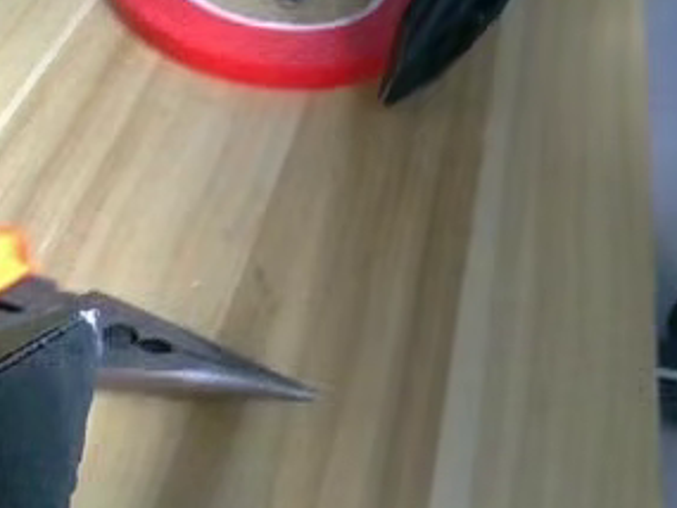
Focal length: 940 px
**Question:** If I'm looking through this camera, how far away is point (x=528, y=426) in millimetres?
**Answer:** ~220mm

**Question:** If I'm looking through this camera, how far away is point (x=509, y=122) in millimetres?
**Answer:** ~296mm

**Question:** If I'm looking through this camera, how far away is point (x=198, y=440) in millimetres?
**Answer:** ~202mm

**Question:** If I'm looking through this camera, how far away is point (x=231, y=283) in millimetres?
**Answer:** ~233mm

**Question:** If I'm looking through this camera, how far away is point (x=419, y=459) in millimetres?
**Answer:** ~208mm

**Question:** If I'm looking through this camera, how far away is point (x=276, y=250) in millimetres?
**Answer:** ~242mm

**Question:** What's the camera's distance to point (x=169, y=442) in millimetres?
**Answer:** ~201mm

**Question:** Distance between point (x=528, y=426) and point (x=509, y=122) please
Give it in millimetres.
**Answer:** ~112mm

